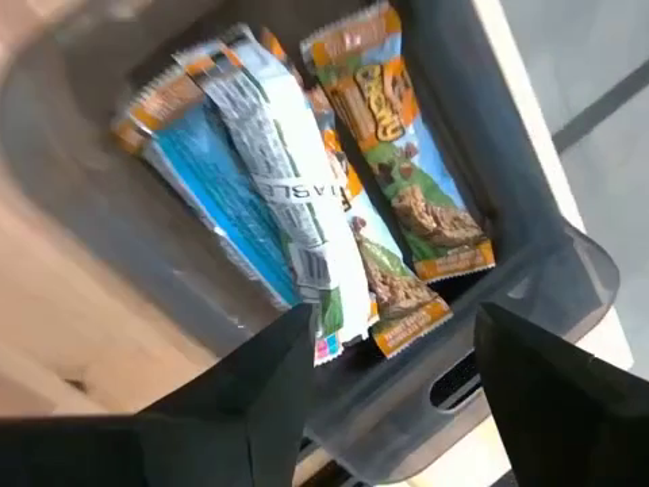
If I'm looking through this camera, how far away is the spot at x=354, y=158, in cm?
19.5 centimeters.

The spot at x=165, y=20 closer than the spot at x=122, y=372?
Yes.

distance camera the spot at x=434, y=49
Use cm.
19.4 centimeters.

I need to know which is nearer the camera, the spot at x=505, y=463 or the spot at x=395, y=18.
The spot at x=395, y=18.

distance camera the spot at x=387, y=96
Use cm.
18.1 centimeters.

